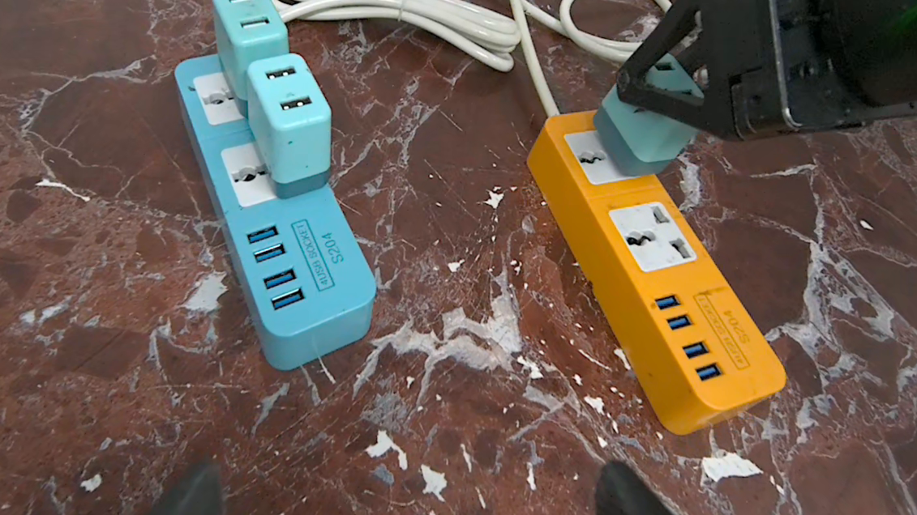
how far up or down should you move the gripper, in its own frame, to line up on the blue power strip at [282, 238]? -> down by 4.0 cm
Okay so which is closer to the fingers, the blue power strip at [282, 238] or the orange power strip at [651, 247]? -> blue power strip
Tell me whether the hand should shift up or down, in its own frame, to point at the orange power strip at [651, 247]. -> down
